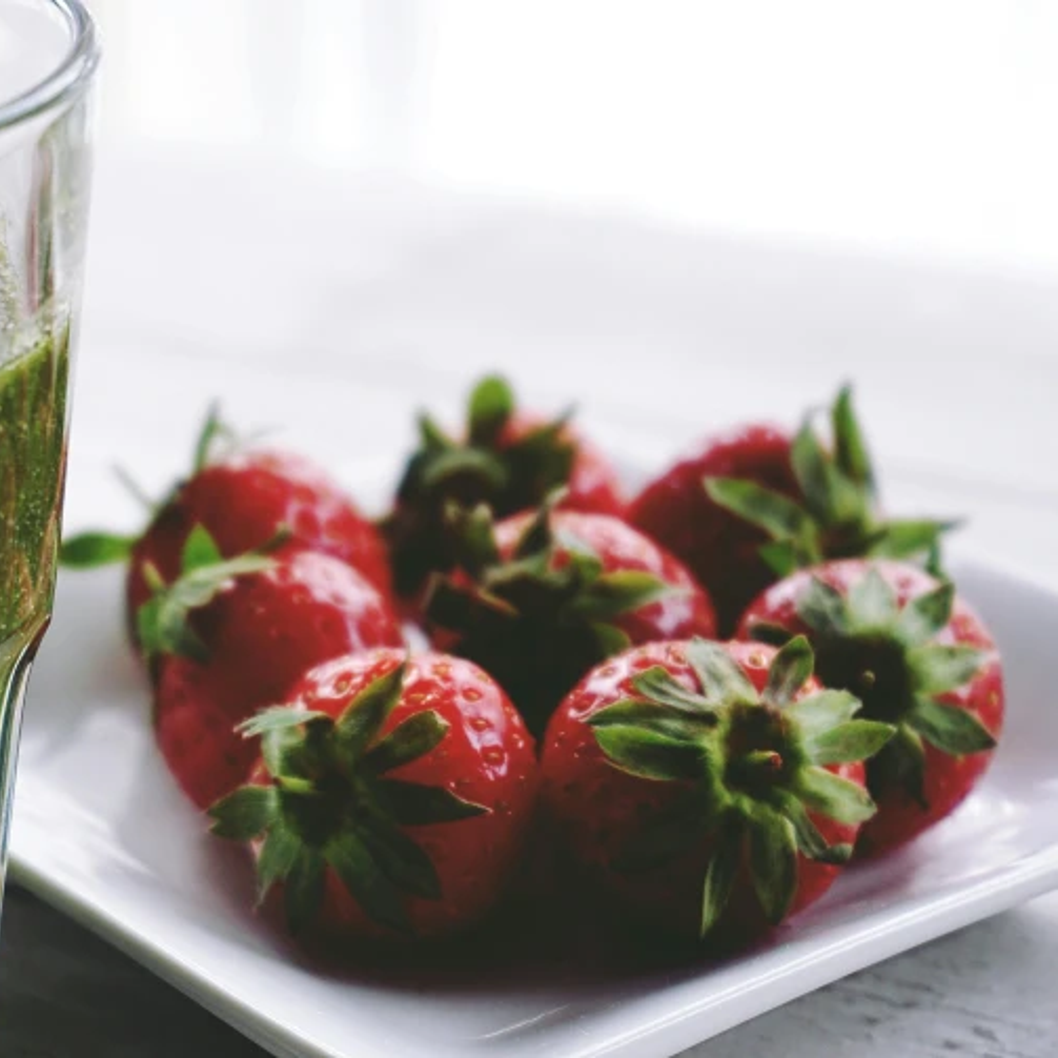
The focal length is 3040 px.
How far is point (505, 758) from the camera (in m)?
0.32
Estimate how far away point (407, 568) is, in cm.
39.3
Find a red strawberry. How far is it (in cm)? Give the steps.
Location: (707, 785)
Endpoints: (543, 777), (867, 794)
Apparent size = sqrt((867 - 543)^2 + (794 - 777)^2) = 324 px
True size ≈ 3.3 cm
Depth = focal length * true size / apparent size = 3040 * 3.3 / 324 = 31.0 cm
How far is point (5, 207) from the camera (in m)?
0.27
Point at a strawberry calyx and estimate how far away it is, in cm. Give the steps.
Location: (743, 768)
Endpoints: (638, 676), (846, 859)
Apparent size = sqrt((846 - 638)^2 + (859 - 676)^2) = 277 px
True size ≈ 2.8 cm
Depth = focal length * true size / apparent size = 3040 * 2.8 / 277 = 30.7 cm
